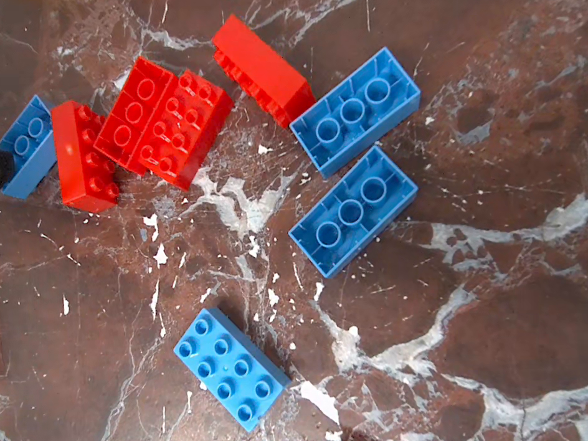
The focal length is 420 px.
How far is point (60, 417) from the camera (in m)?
0.30
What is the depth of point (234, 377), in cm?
23.8
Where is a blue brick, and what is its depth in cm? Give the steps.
Pixel: (372, 101)
Edge pixels: (336, 87), (377, 139)
Apparent size = √((377 - 336)² + (139 - 87)²) = 66 px
True size ≈ 3.7 cm
Depth = focal length · true size / apparent size = 420 · 3.7 / 66 = 23.5 cm
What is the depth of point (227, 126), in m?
0.28
